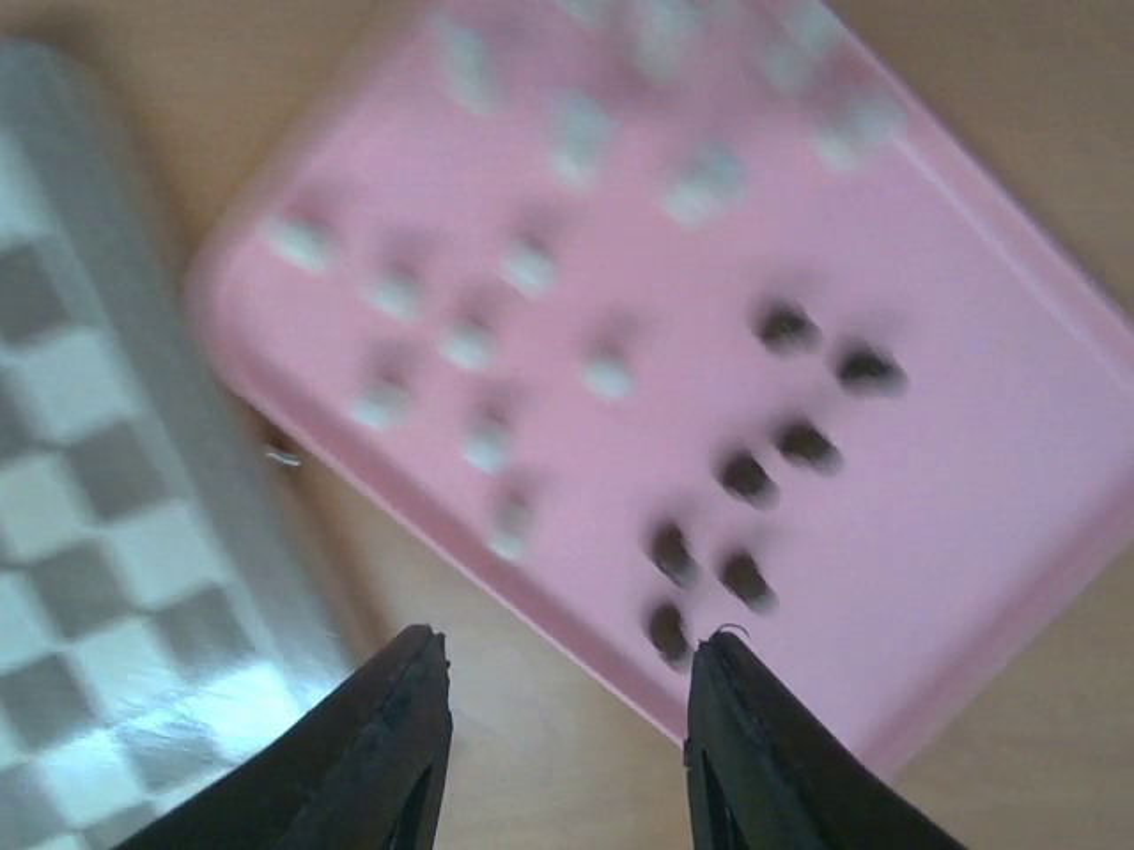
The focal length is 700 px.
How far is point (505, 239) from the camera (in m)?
0.24
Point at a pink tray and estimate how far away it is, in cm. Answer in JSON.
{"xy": [993, 532], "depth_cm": 26.7}
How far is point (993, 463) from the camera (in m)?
0.26
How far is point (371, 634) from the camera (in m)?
0.26
